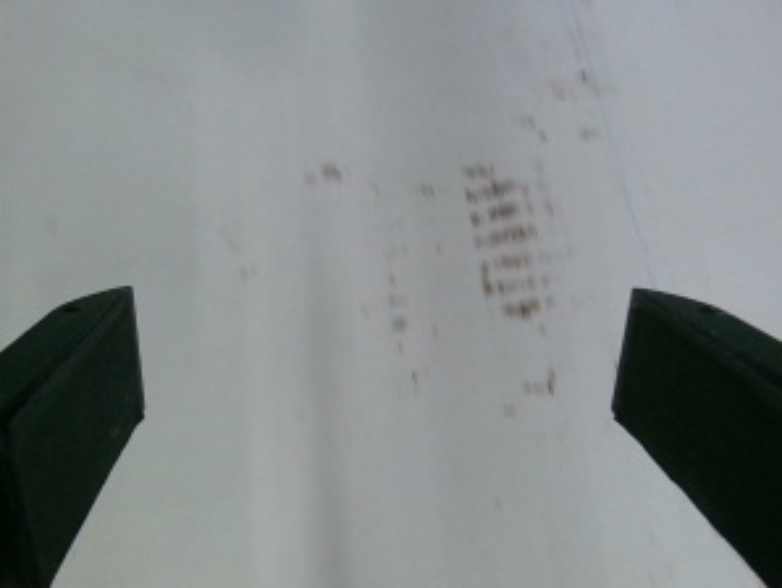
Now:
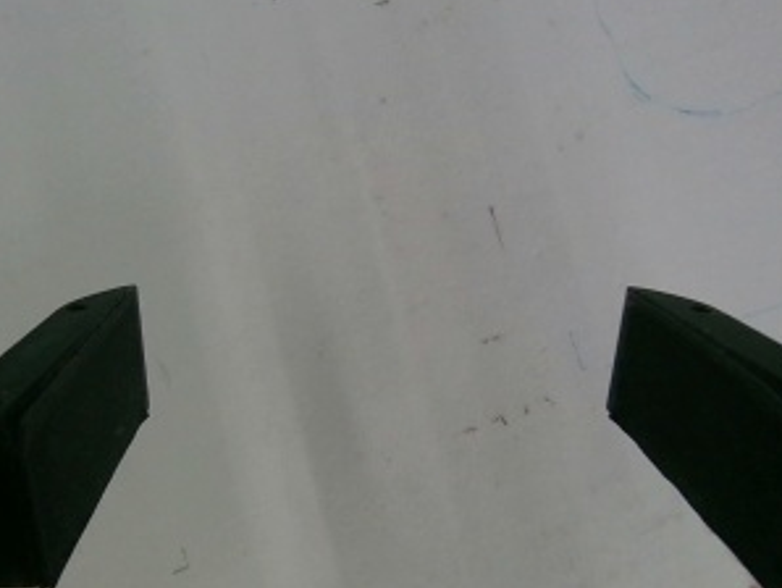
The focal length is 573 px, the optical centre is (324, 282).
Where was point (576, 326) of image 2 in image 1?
out of view
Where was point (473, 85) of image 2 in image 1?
[578, 503]
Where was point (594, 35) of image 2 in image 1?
hidden
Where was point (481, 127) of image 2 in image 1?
[581, 545]
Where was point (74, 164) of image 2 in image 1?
[218, 510]
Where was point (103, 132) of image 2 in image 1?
[249, 485]
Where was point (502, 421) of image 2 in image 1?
out of view
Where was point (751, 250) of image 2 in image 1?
out of view
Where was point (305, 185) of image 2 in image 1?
[418, 572]
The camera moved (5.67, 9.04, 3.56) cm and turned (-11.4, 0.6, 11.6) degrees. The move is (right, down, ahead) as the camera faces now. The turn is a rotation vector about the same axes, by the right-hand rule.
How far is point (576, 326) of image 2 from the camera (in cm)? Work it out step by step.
Match in image 1: out of view, so can't triangulate
Estimated depth ~ 19.7 cm
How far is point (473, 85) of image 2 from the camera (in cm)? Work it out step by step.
Match in image 1: (578, 503)
Lens distortion: small
Without the rotation = (578, 503) rotated by (11.4, -0.6, -11.6) degrees = (586, 329)
Shift in y = 329 - 85 = 244 px
Pixels from centre = 329 - 282 = 47 px
Depth = (focal length * move down - pixels from centre * move ahead) / shift = (573 * 9.04 - 47 * 3.56) / 244 = (5179.92 - 167.32) / 244 = 5012.6 / 244 = 20.5 cm
